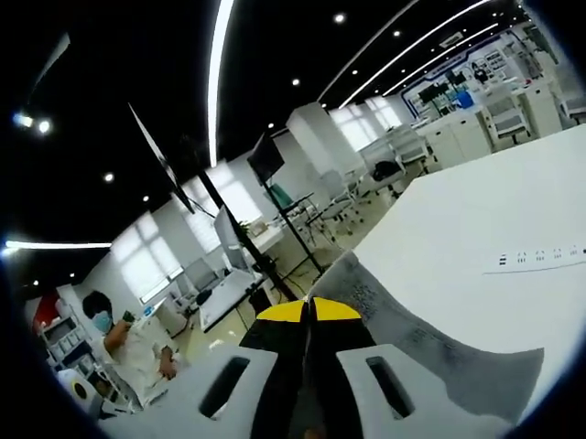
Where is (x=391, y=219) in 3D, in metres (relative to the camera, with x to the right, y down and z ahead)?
(0.330, 0.023, 0.675)

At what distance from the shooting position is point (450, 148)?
1.796m

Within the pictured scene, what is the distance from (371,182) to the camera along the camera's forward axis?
2630 millimetres

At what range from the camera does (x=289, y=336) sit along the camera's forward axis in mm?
71

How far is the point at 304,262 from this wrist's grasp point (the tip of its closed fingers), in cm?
298.9

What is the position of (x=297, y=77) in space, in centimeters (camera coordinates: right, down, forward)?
(-12.2, -269.9, 317.0)

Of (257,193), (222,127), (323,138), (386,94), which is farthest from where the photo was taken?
(386,94)

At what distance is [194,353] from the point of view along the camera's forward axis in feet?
6.347

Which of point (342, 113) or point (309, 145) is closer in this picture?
point (309, 145)

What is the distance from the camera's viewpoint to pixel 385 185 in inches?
91.47

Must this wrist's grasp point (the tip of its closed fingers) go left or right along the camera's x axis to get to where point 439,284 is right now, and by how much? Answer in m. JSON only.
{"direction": "right", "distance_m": 0.244}

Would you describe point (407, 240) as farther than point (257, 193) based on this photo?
No

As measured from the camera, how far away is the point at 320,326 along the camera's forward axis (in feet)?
0.257

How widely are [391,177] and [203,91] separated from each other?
292.3cm

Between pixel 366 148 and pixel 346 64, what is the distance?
2247 mm

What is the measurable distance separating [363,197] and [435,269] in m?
3.834

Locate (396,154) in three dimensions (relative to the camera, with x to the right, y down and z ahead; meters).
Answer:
(1.297, -0.824, 2.408)

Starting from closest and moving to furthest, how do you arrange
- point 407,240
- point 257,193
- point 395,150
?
point 407,240, point 395,150, point 257,193

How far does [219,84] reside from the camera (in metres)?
1.759

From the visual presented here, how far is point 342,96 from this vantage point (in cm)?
491.0

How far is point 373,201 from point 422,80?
4552mm

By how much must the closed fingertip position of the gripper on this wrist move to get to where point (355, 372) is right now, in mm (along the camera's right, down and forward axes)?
(6, -2, -82)

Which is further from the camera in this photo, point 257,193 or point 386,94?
point 386,94

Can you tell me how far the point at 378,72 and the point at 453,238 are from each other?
535.2 cm

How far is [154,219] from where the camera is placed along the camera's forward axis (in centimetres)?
371.2

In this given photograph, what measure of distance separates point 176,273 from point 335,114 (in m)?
5.977

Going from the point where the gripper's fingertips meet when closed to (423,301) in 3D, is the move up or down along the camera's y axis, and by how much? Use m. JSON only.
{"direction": "down", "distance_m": 0.106}
